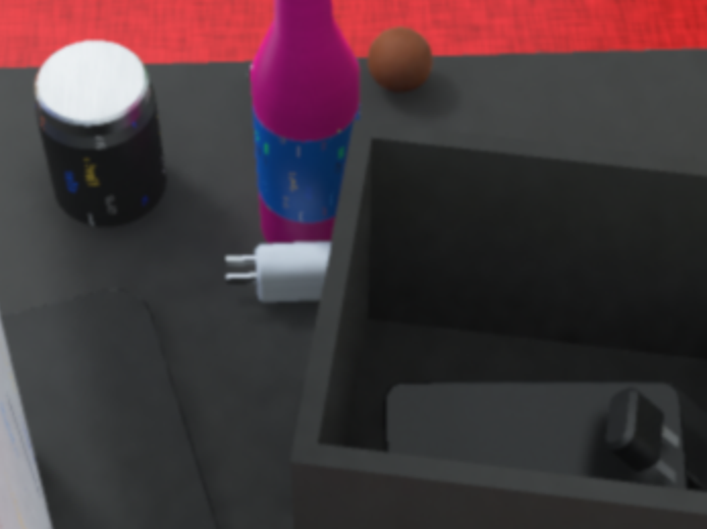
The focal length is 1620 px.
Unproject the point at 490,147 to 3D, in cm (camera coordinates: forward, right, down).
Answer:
(81.8, 6.9, -5.9)

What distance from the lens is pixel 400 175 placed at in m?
0.843

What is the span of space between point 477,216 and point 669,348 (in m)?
0.159

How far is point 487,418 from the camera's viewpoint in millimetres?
824

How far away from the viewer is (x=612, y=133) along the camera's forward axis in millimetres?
1046

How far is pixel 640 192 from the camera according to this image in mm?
826

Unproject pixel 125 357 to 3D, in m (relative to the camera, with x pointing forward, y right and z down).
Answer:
(0.933, -0.131, 0.053)

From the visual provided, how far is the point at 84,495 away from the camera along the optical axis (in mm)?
882

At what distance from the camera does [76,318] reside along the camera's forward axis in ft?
3.112

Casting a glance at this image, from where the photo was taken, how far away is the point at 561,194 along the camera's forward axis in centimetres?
83.7

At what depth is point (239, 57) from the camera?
6.898 feet
